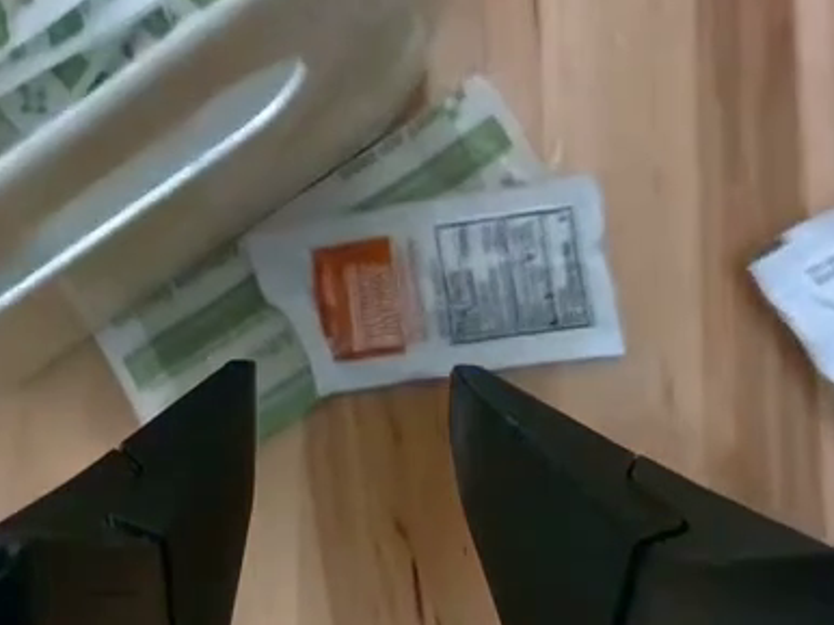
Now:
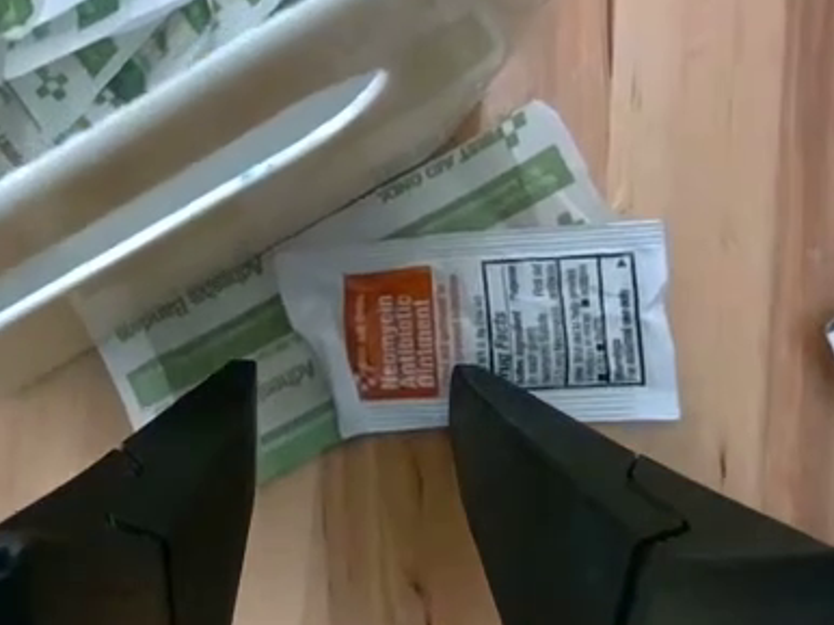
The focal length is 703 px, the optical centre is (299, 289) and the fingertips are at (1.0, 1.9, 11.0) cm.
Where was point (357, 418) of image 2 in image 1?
[333, 379]
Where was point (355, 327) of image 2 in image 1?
[325, 296]
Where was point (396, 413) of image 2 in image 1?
[369, 371]
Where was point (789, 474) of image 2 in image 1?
[730, 396]
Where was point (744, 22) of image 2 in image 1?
out of view
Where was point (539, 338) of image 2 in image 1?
[490, 292]
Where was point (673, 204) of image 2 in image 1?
[605, 159]
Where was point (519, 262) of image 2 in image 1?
[469, 225]
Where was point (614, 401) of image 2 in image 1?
[564, 342]
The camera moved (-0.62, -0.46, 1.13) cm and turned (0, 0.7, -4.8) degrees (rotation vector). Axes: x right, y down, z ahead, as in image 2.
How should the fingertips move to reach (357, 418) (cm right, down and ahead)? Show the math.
In image 1: (333, 379)
Lens distortion: small
Without the rotation = (333, 379) rotated by (0, -0.7, 4.8) degrees = (317, 381)
Shift in x = 317 - 357 = -40 px
Pixels from centre = 317 - 299 = 18 px
Depth = (focal length * move right - pixels from centre * move ahead) / shift = (703 * (-0.62) - 18 * 1.13) / (-40) = (-435.86 - 20.34) / (-40) = -456.2 / (-40) = 11.4 cm
Right of the camera = (x - centre x) * depth / focal length = (357 - 299) * 11.4 / 703 = 0.9 cm
Down from the camera = (y - centre y) * depth / focal length = (418 - 289) * 11.4 / 703 = 2.1 cm
From the fingertips = (right, down, depth) - fingertips = (0.9, 2.1, 11.4) - (1.0, 1.9, 11.0) = (-0.1, 0.2, 0.4) cm
Between the fingers? yes
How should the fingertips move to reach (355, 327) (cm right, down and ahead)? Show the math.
In image 1: (325, 296)
Lens distortion: small
Without the rotation = (325, 296) rotated by (0, -0.7, 4.8) degrees = (316, 298)
Shift in x = 316 - 355 = -39 px
Pixels from centre = 316 - 299 = 17 px
Depth = (focal length * move right - pixels from centre * move ahead) / shift = (703 * (-0.62) - 17 * 1.13) / (-39) = (-435.86 - 19.21) / (-39) = -455.07 / (-39) = 11.7 cm
Right of the camera = (x - centre x) * depth / focal length = (355 - 299) * 11.7 / 703 = 0.9 cm
Down from the camera = (y - centre y) * depth / focal length = (327 - 289) * 11.7 / 703 = 0.6 cm
From the fingertips = (right, down, depth) - fingertips = (0.9, 0.6, 11.7) - (1.0, 1.9, 11.0) = (-0.1, -1.3, 0.7) cm
Between the fingers? maybe
